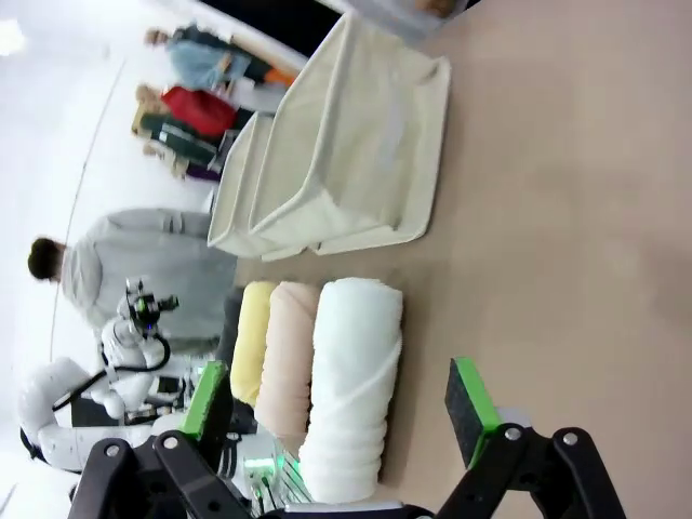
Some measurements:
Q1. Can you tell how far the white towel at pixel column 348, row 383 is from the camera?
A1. I'd estimate 13.2 inches.

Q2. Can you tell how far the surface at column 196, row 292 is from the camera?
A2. I'd estimate 48.6 inches.

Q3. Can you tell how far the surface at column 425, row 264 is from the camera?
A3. I'd estimate 14.7 inches.

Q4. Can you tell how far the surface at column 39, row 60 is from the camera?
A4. I'd estimate 118.6 inches.

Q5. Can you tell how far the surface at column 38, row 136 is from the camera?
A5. I'd estimate 127.9 inches.

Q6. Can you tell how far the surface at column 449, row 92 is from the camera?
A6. I'd estimate 15.2 inches.

